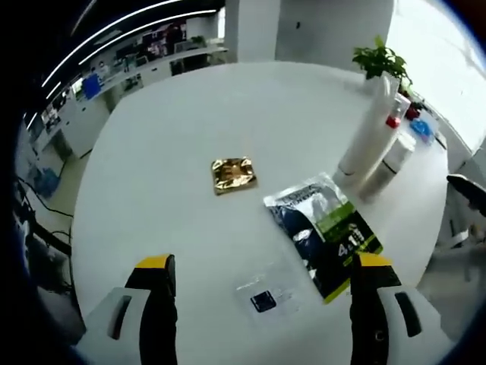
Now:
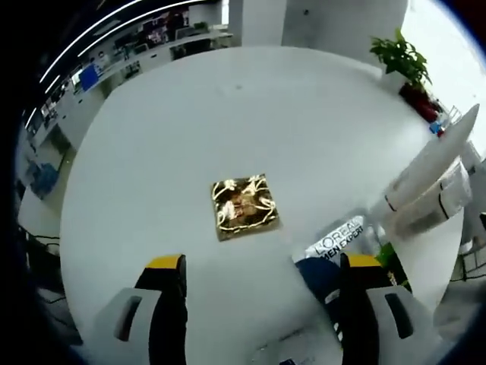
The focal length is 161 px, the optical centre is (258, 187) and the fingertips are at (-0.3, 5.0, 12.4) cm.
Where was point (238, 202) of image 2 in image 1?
[229, 172]
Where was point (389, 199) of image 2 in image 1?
[340, 166]
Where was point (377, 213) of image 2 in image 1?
[335, 178]
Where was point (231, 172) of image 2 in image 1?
[224, 154]
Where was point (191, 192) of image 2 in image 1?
[197, 167]
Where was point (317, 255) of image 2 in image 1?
[284, 204]
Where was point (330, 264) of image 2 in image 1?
[295, 210]
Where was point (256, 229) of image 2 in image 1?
[241, 188]
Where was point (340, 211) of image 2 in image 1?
[305, 178]
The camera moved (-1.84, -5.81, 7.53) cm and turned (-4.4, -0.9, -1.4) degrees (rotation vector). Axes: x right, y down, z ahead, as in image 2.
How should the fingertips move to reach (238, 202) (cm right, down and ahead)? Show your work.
Match in image 1: (229, 172)
Lens distortion: small
With the camera's turn undone = (229, 172) rotated by (4.4, 0.9, 1.4) degrees = (232, 159)
Disparity in y = 159 - 202 = -43 px
Pixels from centre = 159 - 187 = -28 px
Depth = (focal length * move down - pixels from centre * move ahead) / disparity = (161 * (-5.81) - (-28) * 7.53) / (-43) = (-935.41 - (-210.84)) / (-43) = -724.57 / (-43) = 16.9 cm
Right of the camera = (x - centre x) * depth / focal length = (238 - 258) * 16.9 / 161 = -2.1 cm
Down from the camera = (y - centre y) * depth / focal length = (202 - 187) * 16.9 / 161 = 1.6 cm
Offset = (right, down, depth) - fingertips = (-2.1, 1.6, 16.9) - (-0.3, 5.0, 12.4) = (-1.8, -3.4, 4.5) cm
Would closing now pinch that exact spot? no
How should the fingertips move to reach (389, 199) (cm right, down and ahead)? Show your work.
Match in image 1: (340, 166)
Lens distortion: too large to triangulate
Depth ~ 13.3 cm
Right of the camera ~ 14.3 cm
Down from the camera ~ 1.3 cm
Offset = (right, down, depth) - fingertips = (14.3, 1.3, 13.3) - (-0.3, 5.0, 12.4) = (14.6, -3.7, 0.9) cm
Would closing now pinch that exact spot? no
